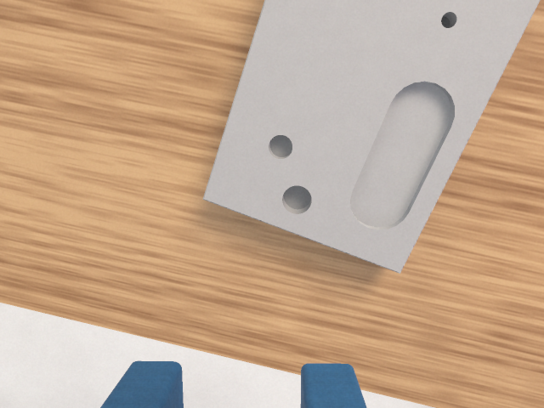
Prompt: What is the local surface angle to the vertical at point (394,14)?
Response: about 90°

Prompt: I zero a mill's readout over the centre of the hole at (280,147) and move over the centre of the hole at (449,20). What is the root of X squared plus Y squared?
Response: about 2.6 inches

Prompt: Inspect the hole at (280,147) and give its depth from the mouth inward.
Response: about 0.2 inches

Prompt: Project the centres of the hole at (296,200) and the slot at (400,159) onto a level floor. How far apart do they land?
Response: about 1.5 inches

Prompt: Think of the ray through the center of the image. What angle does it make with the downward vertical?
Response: about 16°

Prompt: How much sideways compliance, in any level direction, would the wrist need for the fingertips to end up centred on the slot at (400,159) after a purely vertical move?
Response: about 2.9 inches

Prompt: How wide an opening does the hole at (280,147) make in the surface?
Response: about 0.3 inches

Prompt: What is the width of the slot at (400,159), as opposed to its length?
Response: about 0.8 inches

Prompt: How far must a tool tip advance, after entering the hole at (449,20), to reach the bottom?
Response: about 0.2 inches

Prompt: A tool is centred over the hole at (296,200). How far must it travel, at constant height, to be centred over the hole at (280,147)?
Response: about 0.8 inches

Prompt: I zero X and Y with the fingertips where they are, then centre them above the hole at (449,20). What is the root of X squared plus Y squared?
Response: about 4.5 inches

